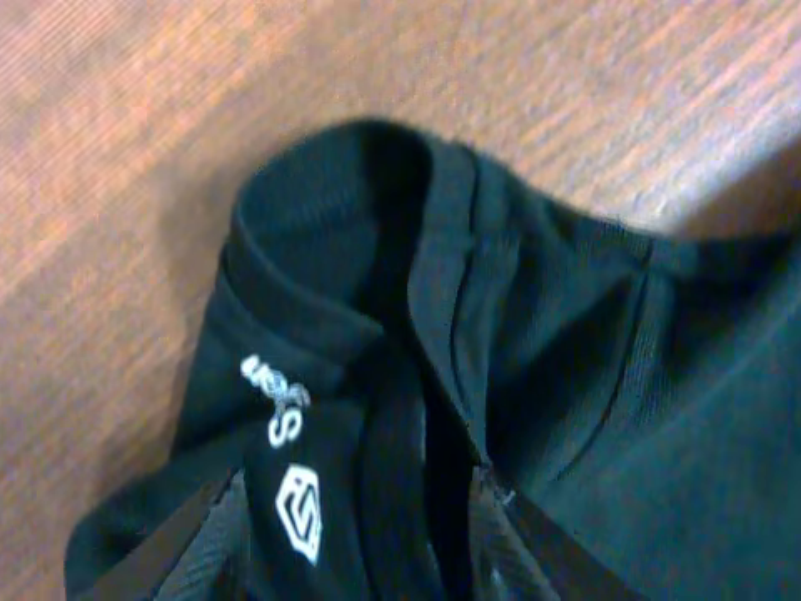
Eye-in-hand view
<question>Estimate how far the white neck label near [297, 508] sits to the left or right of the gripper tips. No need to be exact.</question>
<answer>left by 14 mm</answer>
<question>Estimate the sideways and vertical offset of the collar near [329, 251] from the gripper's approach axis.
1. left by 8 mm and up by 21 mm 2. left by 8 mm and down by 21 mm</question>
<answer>1</answer>
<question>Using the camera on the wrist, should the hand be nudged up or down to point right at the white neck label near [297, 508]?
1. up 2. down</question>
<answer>2</answer>
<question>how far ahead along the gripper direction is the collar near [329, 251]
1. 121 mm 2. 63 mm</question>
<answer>2</answer>
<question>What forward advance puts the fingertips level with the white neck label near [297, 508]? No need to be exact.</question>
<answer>23 mm</answer>
